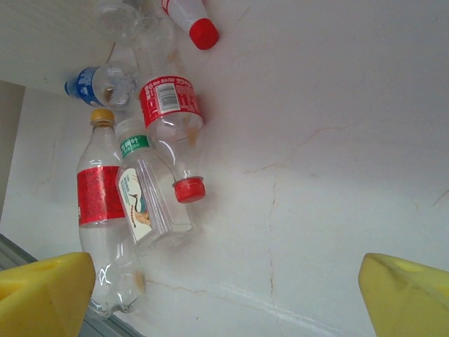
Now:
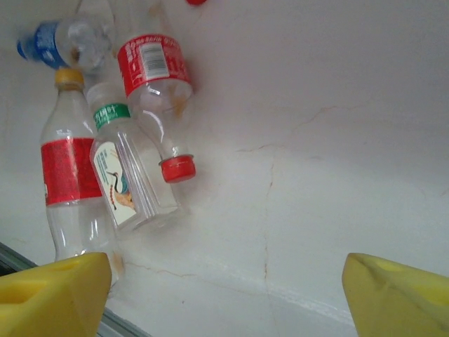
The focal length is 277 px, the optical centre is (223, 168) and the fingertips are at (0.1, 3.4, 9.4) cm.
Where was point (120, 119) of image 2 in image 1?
[141, 149]
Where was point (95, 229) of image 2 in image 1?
[120, 250]
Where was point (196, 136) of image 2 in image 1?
[208, 161]
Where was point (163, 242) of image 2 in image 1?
[179, 260]
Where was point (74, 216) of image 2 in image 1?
[101, 236]
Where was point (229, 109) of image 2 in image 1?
[235, 136]
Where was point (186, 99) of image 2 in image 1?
[198, 129]
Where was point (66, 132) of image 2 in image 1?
[98, 161]
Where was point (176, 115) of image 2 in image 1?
[190, 144]
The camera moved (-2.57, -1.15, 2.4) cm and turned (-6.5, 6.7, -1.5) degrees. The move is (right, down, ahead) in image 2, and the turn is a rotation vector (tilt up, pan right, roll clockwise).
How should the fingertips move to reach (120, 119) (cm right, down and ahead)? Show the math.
Match in image 1: (141, 149)
Lens distortion: small
With the camera's turn undone = (141, 149) rotated by (6.5, -6.7, 1.5) degrees = (104, 113)
Shift in x = 104 - 120 = -16 px
Pixels from centre = 104 - 223 = -119 px
Depth = (focal length * move right - pixels from centre * move ahead) / shift = (277 * (-2.57) - (-119) * 2.4) / (-16) = (-711.89 - (-285.6)) / (-16) = -426.29 / (-16) = 26.6 cm
Right of the camera = (x - centre x) * depth / focal length = (120 - 223) * 26.6 / 277 = -9.9 cm
Down from the camera = (y - centre y) * depth / focal length = (119 - 168) * 26.6 / 277 = -4.7 cm
From the fingertips = (right, down, depth) - fingertips = (-9.9, -4.7, 26.6) - (0.1, 3.4, 9.4) = (-10.0, -8.1, 17.2) cm
Between the fingers? no
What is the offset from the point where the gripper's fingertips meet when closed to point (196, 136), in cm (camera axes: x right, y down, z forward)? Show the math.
Match in image 1: (208, 161)
Lens distortion: small
With the camera's turn undone = (208, 161) rotated by (6.5, -6.7, 1.5) degrees = (175, 128)
Shift in x = 175 - 196 = -21 px
Pixels from centre = 175 - 223 = -48 px
Depth = (focal length * move right - pixels from centre * move ahead) / shift = (277 * (-2.57) - (-48) * 2.4) / (-21) = (-711.89 - (-115.2)) / (-21) = -596.69 / (-21) = 28.4 cm
Right of the camera = (x - centre x) * depth / focal length = (196 - 223) * 28.4 / 277 = -2.8 cm
Down from the camera = (y - centre y) * depth / focal length = (136 - 168) * 28.4 / 277 = -3.3 cm
From the fingertips = (right, down, depth) - fingertips = (-2.8, -3.3, 28.4) - (0.1, 3.4, 9.4) = (-2.9, -6.7, 19.0) cm
Between the fingers? no
